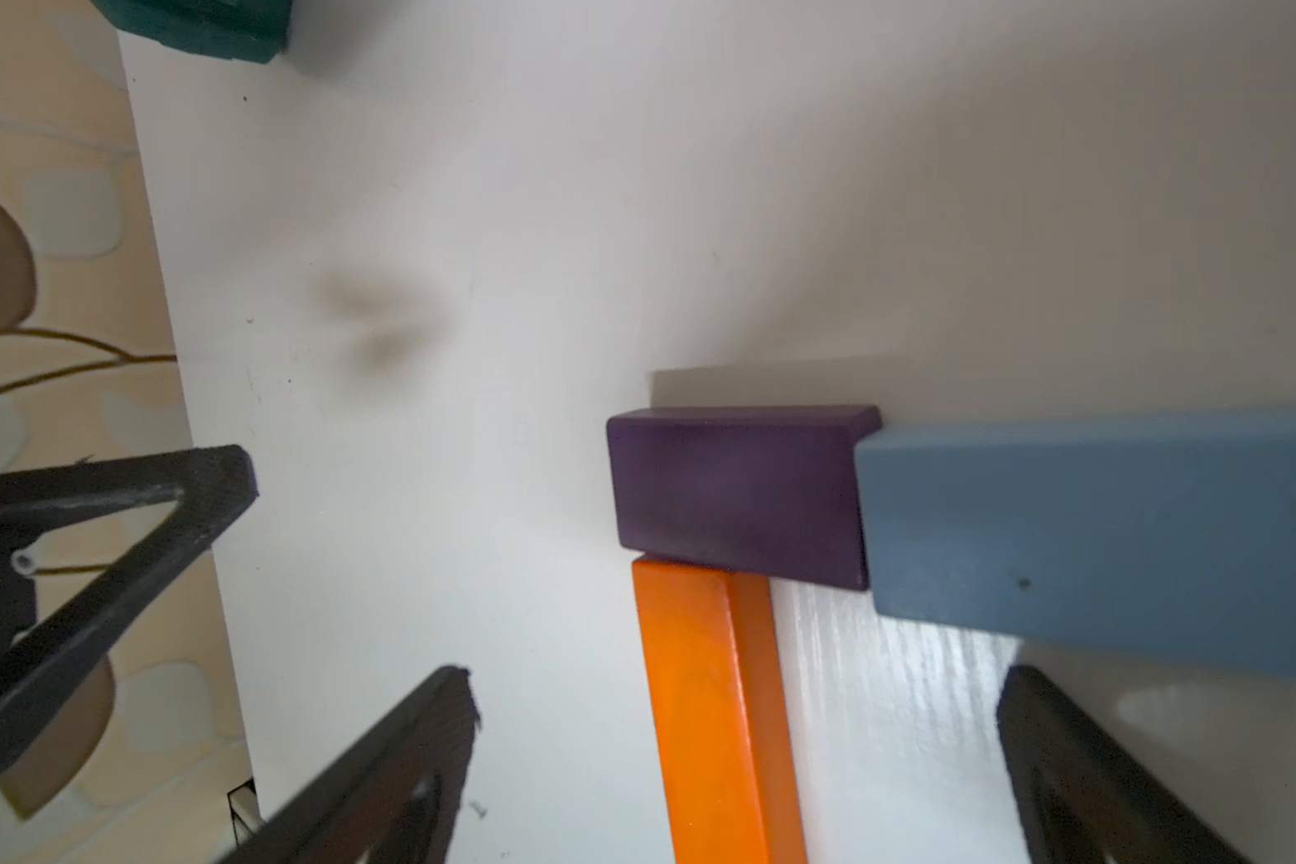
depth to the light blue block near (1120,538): 0.077 metres.
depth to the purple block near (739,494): 0.112 metres.
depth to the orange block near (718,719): 0.124 metres.
